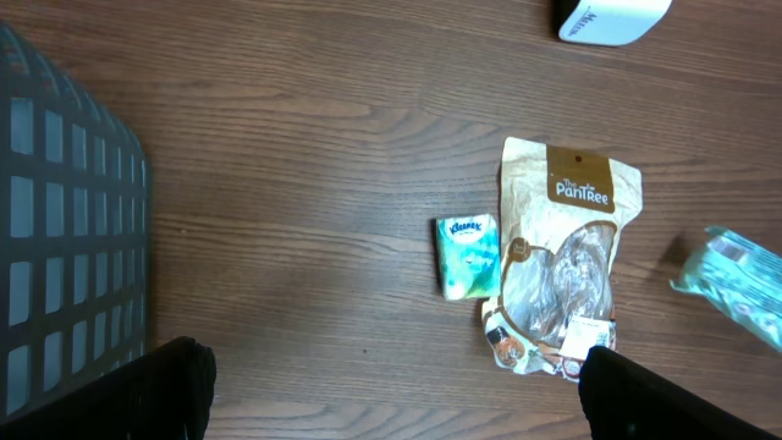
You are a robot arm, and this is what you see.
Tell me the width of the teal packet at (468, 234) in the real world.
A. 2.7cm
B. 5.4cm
B.
